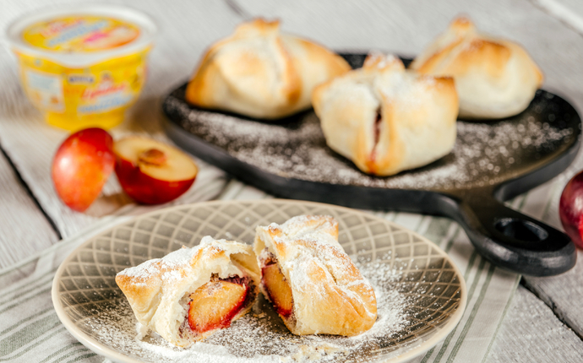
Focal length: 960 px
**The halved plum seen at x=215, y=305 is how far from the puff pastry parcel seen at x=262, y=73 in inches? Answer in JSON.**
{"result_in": 8.7}

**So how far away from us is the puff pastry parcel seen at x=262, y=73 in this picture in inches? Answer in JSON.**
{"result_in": 24.4}

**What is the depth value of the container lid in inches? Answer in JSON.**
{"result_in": 24.5}

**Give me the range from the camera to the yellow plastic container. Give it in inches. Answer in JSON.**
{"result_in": 23.3}

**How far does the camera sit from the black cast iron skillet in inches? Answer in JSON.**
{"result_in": 21.5}

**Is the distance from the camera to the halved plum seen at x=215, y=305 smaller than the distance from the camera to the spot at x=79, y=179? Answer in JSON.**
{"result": true}

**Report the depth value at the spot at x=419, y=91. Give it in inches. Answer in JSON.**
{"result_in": 22.5}

